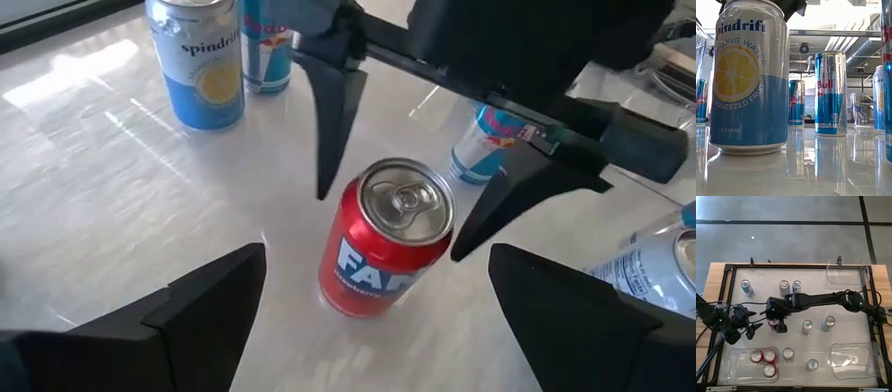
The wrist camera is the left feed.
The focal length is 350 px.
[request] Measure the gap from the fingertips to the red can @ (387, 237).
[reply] 66 millimeters
